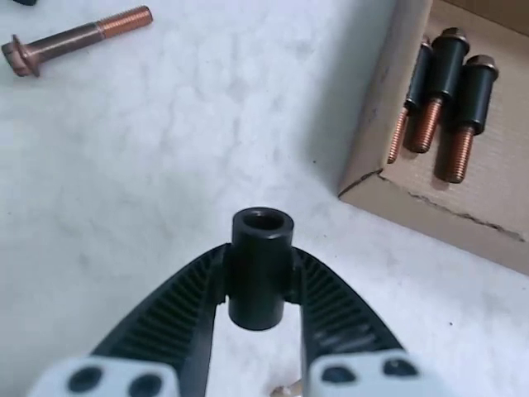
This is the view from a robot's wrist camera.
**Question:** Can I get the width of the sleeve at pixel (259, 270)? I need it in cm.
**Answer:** approximately 2.2 cm

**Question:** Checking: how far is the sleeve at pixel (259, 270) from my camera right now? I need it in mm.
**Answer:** approximately 117 mm

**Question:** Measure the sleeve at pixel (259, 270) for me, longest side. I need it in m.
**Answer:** approximately 0.042 m

